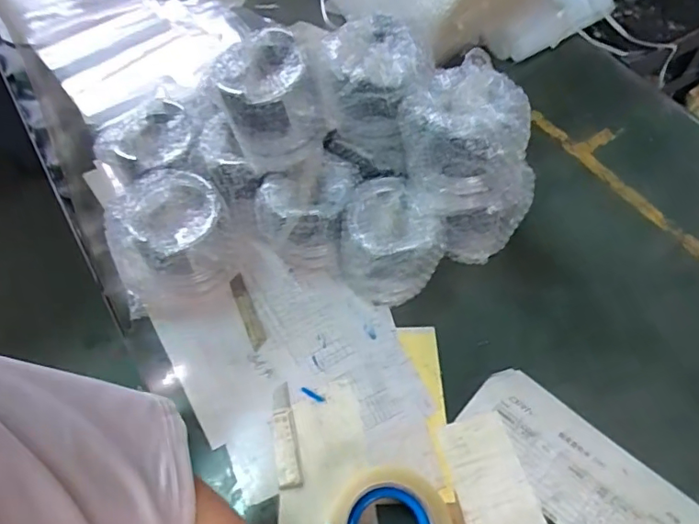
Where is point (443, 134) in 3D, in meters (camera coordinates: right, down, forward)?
(0.087, -0.118, 0.496)

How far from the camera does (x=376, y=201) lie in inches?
23.53

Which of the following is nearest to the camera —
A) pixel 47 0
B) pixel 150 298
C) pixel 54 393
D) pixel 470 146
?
pixel 54 393

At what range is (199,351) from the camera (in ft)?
1.981

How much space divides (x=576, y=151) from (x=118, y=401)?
2.238 feet

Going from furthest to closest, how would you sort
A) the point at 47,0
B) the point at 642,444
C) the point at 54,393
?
the point at 47,0 → the point at 642,444 → the point at 54,393

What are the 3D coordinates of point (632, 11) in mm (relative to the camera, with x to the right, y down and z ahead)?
(483, -429, 920)

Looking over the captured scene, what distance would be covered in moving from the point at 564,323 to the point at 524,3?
506 millimetres

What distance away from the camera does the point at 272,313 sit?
0.633 meters

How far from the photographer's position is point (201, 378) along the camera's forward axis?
1.914 feet

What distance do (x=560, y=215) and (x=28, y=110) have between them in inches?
30.99

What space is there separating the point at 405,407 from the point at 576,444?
6.93 inches

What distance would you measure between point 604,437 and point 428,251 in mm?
265

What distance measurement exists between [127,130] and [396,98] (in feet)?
1.159

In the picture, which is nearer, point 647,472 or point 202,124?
point 647,472

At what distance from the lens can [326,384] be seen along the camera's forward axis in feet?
1.922

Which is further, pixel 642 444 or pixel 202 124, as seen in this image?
pixel 202 124

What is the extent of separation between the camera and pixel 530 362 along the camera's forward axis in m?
0.596

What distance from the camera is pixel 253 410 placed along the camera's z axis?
56.6cm

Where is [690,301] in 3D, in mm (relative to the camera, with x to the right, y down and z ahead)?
(395, 46, 625)

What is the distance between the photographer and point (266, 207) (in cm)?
58.9

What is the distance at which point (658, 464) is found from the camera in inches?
21.33
